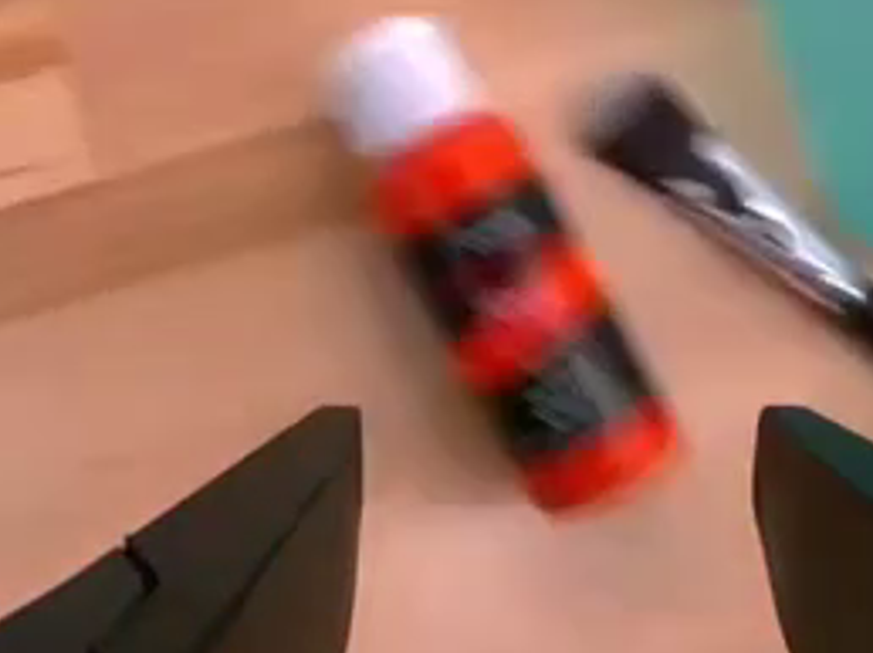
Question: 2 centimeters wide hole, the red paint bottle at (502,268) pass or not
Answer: No.

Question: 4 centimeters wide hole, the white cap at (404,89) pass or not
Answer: Yes.

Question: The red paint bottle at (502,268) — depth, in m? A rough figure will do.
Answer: About 0.21 meters.

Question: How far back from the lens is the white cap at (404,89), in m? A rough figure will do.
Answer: About 0.21 meters.

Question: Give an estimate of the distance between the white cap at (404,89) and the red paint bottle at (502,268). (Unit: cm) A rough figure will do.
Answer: About 4 centimeters.

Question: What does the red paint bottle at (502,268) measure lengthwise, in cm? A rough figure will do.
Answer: About 10 centimeters.

